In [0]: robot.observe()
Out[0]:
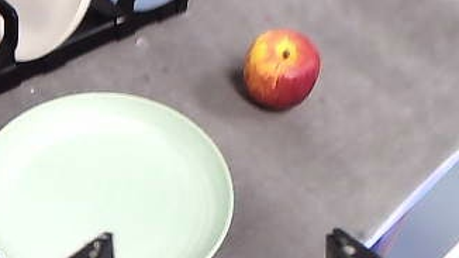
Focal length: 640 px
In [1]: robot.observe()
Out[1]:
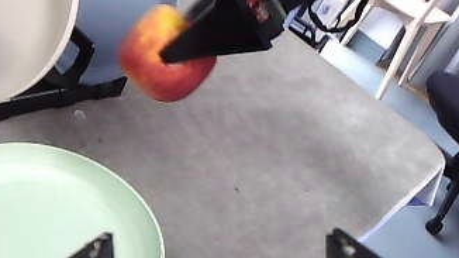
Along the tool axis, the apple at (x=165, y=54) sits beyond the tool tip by 359 mm.
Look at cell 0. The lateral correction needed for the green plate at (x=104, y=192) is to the left.
